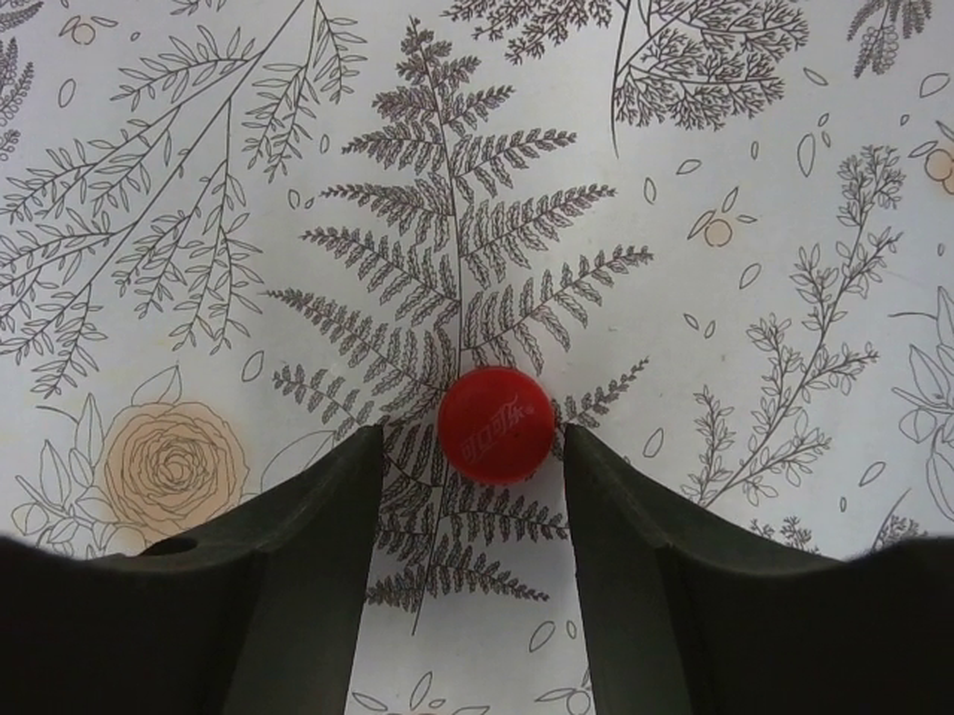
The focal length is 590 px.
Q: Set the gripper width for the red cap at (495, 417): how wide is it?
A: roughly 2.9 cm
Q: camera to the red cap at (495, 417) distance pls
A: roughly 14.5 cm
